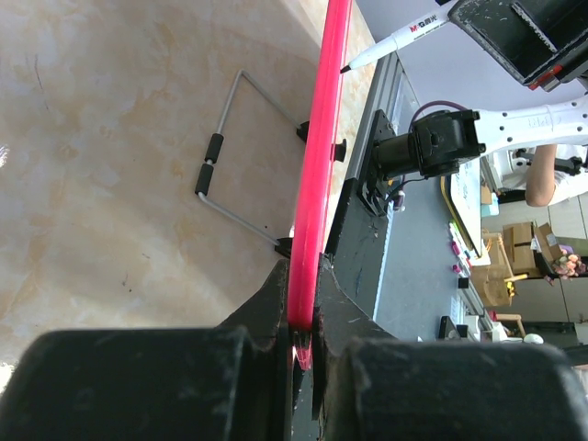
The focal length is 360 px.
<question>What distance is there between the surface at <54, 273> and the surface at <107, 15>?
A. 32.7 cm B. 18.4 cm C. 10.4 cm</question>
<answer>B. 18.4 cm</answer>
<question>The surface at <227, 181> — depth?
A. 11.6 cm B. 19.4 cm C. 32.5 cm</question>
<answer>C. 32.5 cm</answer>
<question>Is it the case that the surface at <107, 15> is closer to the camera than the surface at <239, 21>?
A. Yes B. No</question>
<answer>A. Yes</answer>
